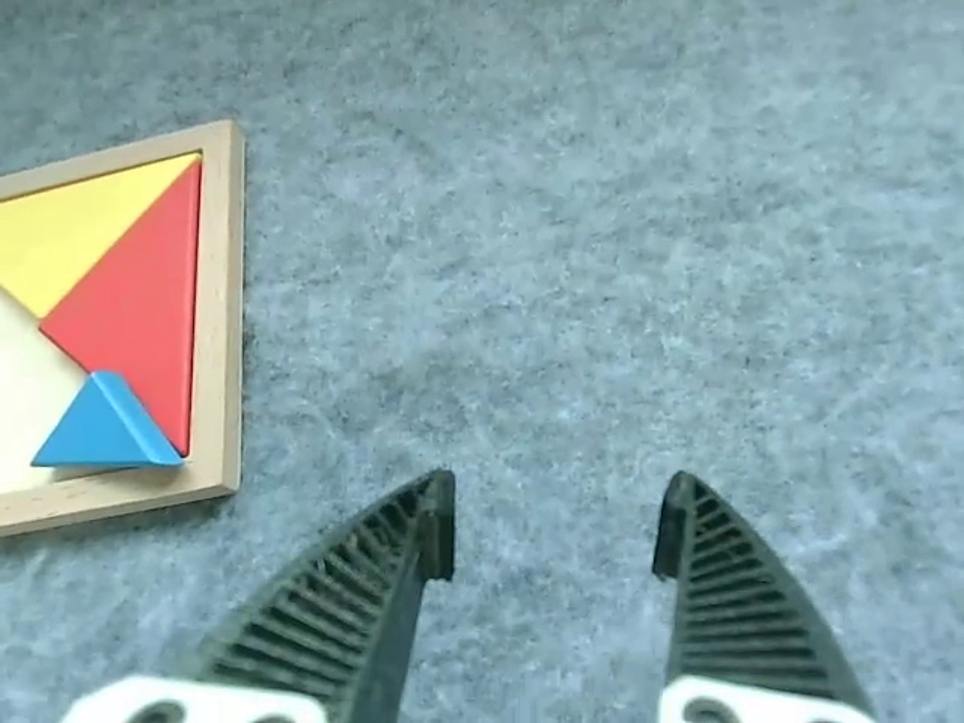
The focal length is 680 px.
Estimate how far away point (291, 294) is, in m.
0.20
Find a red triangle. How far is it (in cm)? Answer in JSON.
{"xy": [125, 320], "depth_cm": 19.0}
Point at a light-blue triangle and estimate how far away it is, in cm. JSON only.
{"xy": [106, 430], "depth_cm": 17.0}
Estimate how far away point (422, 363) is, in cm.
17.8
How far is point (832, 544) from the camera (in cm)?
14.4
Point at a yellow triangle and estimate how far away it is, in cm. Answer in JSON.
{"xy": [57, 229], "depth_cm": 20.9}
